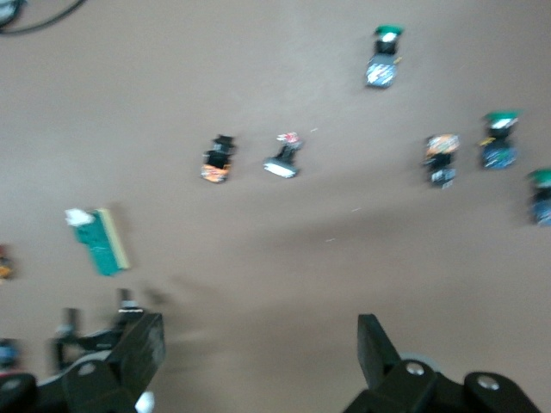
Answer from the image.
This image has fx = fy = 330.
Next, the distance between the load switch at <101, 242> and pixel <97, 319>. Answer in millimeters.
192 millimeters
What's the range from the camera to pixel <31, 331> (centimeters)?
70.8 centimeters
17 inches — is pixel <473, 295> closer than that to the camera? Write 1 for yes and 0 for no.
0
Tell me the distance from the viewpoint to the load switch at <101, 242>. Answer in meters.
0.593 meters
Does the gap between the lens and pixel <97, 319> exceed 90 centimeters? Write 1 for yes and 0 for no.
0
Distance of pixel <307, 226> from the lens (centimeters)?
56.1 centimeters
